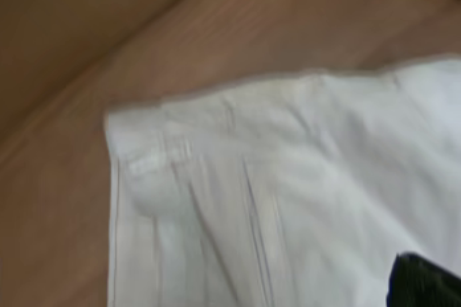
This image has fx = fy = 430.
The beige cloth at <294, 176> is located 28.0 centimetres from the end effector's fingertips.
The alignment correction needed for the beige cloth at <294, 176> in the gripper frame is 8.4 centimetres to the right and 13.2 centimetres down.
